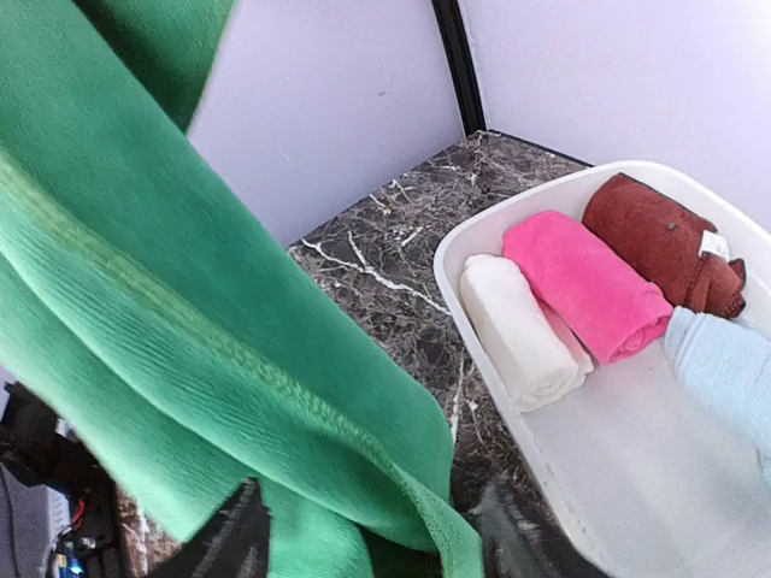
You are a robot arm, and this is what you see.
Of the white label and the towel near (617, 312), which one is farther from the gripper's fingertips?
Answer: white label
Say the robot moves its gripper 100 mm forward in the direction it's pointing. Would the fingertips end up past where they'd be level with the cloth near (539, 372)? (Y/N)
Answer: N.
Across the image, toward the cloth near (539, 372), which way does the white label need to go? Left or right?
Answer: left
Image-space vertical direction needed to move the white label onto the cloth near (539, 372): up or down?
Answer: down
